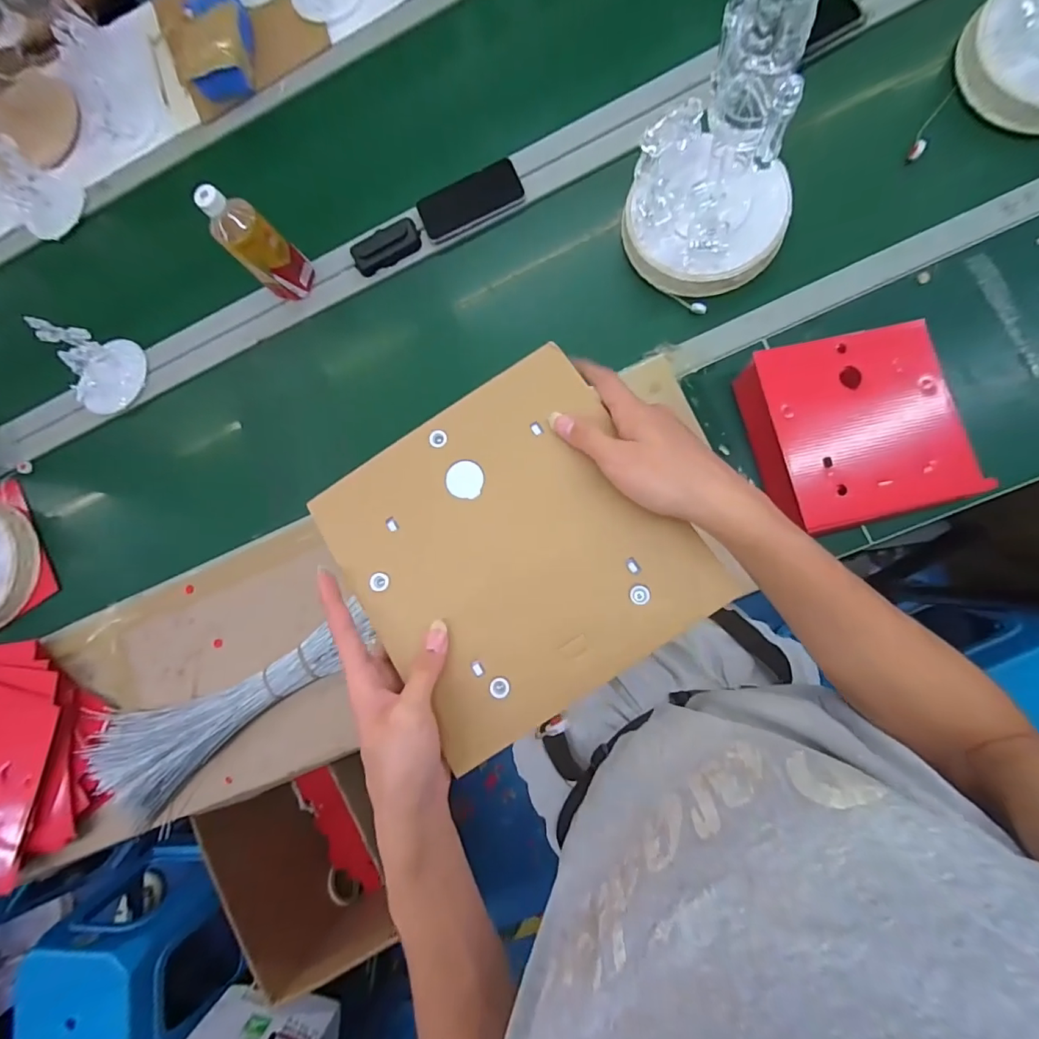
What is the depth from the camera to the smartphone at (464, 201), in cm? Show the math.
Edges: (422, 226), (519, 178)
Actual span across the line of sight ≈ 16.5 cm
Apparent span = √((519 - 422)² + (226 - 178)²) = 108 px
Focal length ≈ 480 px
Depth = focal length × actual span / apparent span = 480 × 16.5 / 108 = 73.3 cm
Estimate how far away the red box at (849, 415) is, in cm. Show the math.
Edges: (752, 453), (954, 402)
Actual span across the line of sight ≈ 26.0 cm
Apparent span = √((954 - 752)² + (453 - 402)²) = 208 px
Depth = focal length × actual span / apparent span = 480 × 26.0 / 208 = 60.0 cm
